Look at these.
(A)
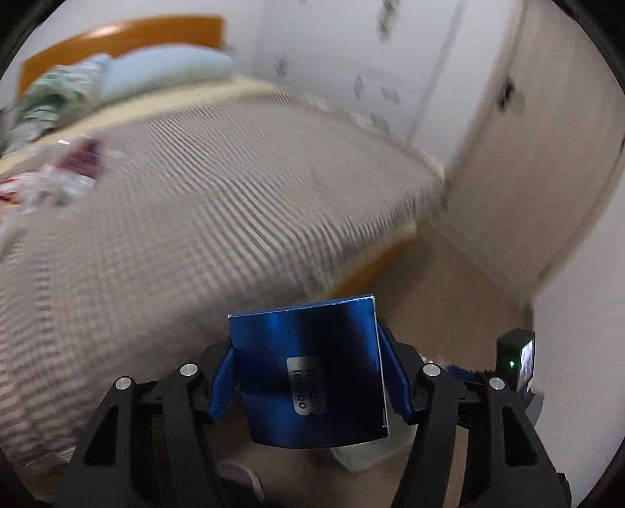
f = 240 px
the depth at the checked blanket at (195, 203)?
Roughly 11.4 inches.
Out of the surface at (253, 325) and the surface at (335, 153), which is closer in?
The surface at (253, 325).
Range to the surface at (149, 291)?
Roughly 7.4 inches.
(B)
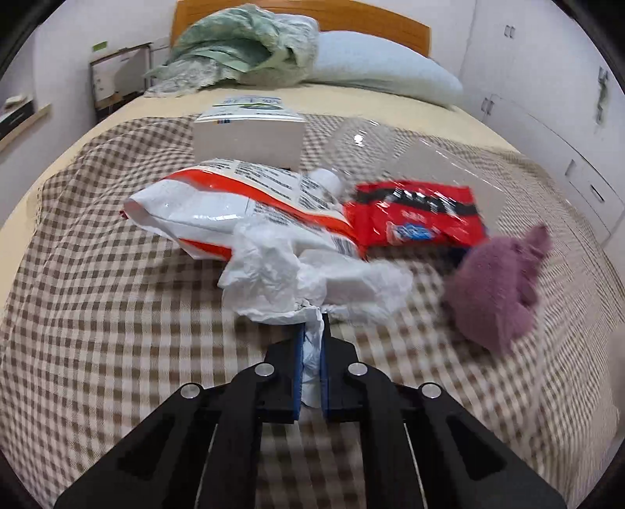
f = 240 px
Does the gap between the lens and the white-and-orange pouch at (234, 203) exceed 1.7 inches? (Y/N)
Y.
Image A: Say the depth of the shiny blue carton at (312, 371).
Roughly 3.4 inches.
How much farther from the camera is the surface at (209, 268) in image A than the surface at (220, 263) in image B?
3.2 inches.
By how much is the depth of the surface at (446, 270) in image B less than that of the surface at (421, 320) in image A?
26.4 inches.
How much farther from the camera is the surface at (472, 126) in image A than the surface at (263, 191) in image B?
30.8 inches.
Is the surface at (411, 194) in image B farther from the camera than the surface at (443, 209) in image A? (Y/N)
N.
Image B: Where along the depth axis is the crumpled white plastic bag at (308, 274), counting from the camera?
Roughly 4.1 inches.
